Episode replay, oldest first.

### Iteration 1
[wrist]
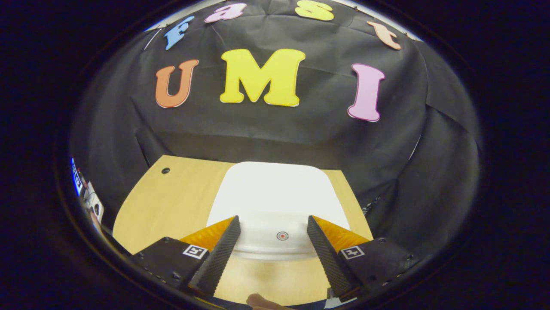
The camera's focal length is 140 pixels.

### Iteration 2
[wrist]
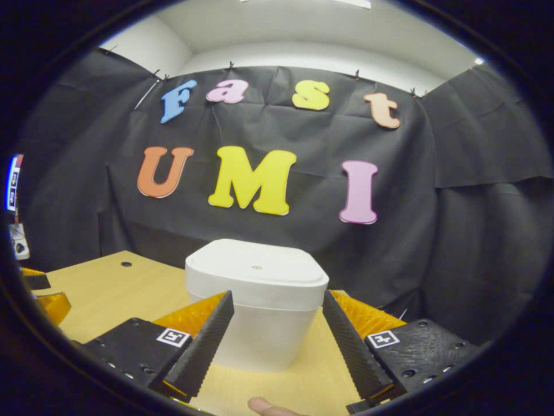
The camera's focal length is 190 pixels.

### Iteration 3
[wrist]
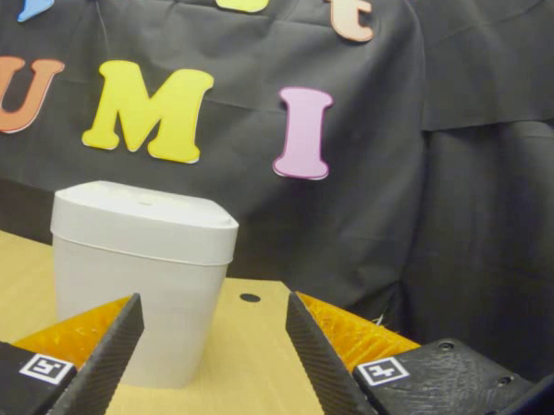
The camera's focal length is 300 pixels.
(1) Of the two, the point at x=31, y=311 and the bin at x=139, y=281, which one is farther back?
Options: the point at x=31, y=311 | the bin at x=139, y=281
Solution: the point at x=31, y=311
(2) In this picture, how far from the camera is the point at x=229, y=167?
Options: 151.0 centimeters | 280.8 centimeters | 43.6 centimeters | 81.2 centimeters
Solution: 81.2 centimeters
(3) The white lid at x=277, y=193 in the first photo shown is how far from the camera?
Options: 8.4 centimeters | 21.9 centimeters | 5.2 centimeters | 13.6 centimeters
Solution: 21.9 centimeters
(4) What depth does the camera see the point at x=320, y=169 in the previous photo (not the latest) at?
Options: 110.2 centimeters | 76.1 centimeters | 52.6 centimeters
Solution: 76.1 centimeters
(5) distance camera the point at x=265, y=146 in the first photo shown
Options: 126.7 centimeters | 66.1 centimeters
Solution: 66.1 centimeters
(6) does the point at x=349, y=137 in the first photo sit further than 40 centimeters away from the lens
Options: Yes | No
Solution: Yes
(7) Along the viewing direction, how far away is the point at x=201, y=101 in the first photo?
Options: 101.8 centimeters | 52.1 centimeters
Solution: 52.1 centimeters
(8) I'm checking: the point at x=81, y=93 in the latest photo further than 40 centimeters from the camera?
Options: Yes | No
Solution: Yes
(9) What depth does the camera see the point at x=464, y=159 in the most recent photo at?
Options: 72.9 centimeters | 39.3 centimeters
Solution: 72.9 centimeters
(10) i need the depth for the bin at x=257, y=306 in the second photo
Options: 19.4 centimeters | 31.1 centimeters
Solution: 19.4 centimeters
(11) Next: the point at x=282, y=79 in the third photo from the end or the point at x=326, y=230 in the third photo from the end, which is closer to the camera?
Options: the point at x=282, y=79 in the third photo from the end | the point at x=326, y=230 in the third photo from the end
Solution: the point at x=326, y=230 in the third photo from the end
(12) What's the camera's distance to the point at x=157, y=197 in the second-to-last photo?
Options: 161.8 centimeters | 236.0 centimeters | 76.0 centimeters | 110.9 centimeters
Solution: 76.0 centimeters
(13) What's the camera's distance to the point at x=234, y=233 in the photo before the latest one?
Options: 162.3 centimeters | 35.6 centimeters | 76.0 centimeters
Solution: 76.0 centimeters
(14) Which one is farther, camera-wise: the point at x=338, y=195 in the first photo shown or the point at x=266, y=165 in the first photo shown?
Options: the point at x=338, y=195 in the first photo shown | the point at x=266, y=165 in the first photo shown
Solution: the point at x=338, y=195 in the first photo shown
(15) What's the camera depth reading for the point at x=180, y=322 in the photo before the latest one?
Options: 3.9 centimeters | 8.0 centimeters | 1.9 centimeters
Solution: 8.0 centimeters
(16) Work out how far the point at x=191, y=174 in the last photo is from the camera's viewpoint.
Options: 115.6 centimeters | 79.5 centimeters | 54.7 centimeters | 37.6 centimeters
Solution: 79.5 centimeters
